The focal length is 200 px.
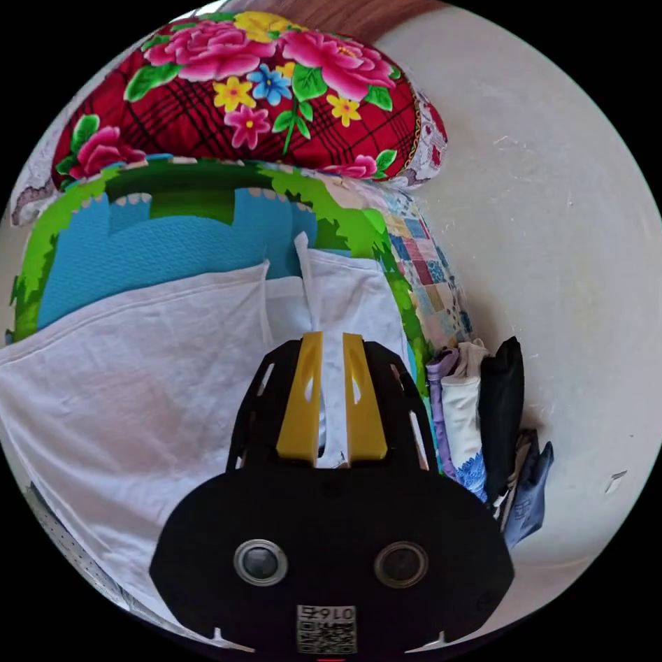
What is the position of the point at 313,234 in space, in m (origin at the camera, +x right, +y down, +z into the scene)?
(-0.037, -0.202, 0.382)

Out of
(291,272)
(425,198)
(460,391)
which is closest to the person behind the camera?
(291,272)

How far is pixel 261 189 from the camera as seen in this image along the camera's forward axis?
0.331 metres

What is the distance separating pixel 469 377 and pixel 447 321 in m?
0.319

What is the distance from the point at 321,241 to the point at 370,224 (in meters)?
0.217

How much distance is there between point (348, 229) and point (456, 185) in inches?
25.78

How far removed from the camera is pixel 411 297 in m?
0.548

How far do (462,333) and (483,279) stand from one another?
250 mm

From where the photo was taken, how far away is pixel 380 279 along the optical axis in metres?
0.440

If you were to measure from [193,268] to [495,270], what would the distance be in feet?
3.182

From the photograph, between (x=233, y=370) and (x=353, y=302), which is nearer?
(x=233, y=370)

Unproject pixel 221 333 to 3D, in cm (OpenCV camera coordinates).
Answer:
(-15.2, 0.2, 24.7)

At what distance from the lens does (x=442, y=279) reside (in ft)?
2.383

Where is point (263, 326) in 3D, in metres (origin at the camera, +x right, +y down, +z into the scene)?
(-0.100, -0.008, 0.280)

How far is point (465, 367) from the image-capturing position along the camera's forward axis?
465mm

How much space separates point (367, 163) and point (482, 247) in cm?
57.3

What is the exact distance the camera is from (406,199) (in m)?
0.755

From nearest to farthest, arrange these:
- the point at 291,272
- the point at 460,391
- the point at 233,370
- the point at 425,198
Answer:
the point at 233,370 < the point at 291,272 < the point at 460,391 < the point at 425,198

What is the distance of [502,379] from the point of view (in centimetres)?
37.7

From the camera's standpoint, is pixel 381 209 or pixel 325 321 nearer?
pixel 325 321

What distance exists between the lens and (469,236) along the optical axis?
0.659 m

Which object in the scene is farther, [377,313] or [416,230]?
[416,230]

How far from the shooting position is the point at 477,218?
0.605 meters
